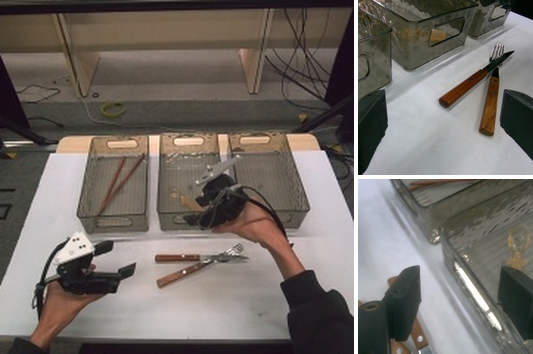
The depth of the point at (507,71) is 286 mm.
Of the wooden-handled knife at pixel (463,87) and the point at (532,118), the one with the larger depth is the wooden-handled knife at pixel (463,87).
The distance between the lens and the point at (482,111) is 203 mm.
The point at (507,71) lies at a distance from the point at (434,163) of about 205 mm.
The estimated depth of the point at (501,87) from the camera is 252 mm.
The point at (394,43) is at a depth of 221 mm.
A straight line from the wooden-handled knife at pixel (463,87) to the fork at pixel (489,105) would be 40 mm long.
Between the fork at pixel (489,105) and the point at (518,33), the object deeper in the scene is the point at (518,33).
